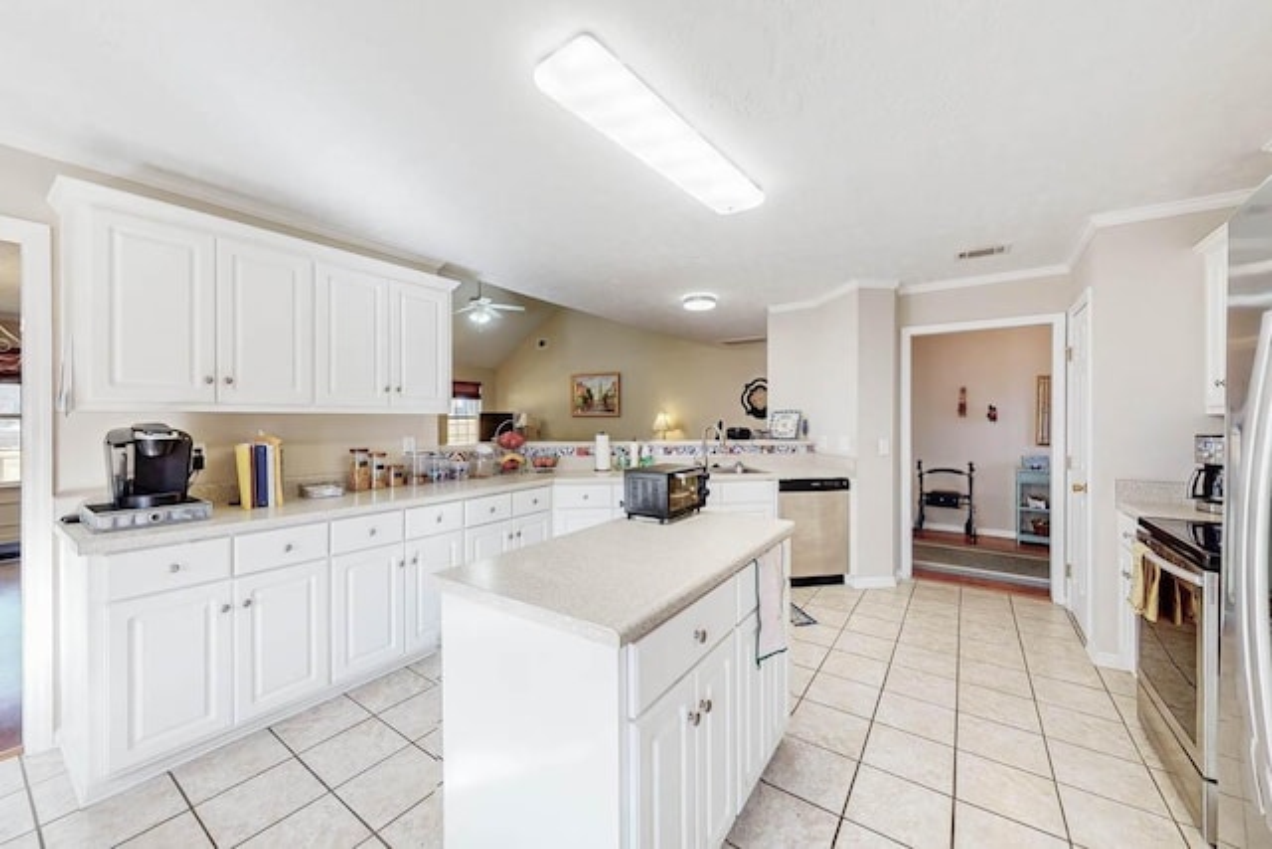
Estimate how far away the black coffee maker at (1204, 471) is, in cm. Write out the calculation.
Endpoints: (1208, 433), (1205, 509)
Real size ≈ 35.7 cm
Size in pixels = √((1208 - 1205)² + (509 - 433)²) = 76 px
Focal length ≈ 500 px
Distance = focal length × real size / size in pixels = 500 × 35.7 / 76 = 234.9 cm
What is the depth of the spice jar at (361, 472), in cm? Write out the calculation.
Endpoints: (360, 447), (360, 492)
Real size ≈ 26.2 cm
Size in pixels = 492 - 447 = 45 px
Distance = focal length × real size / size in pixels = 500 × 26.2 / 45 = 291.1 cm
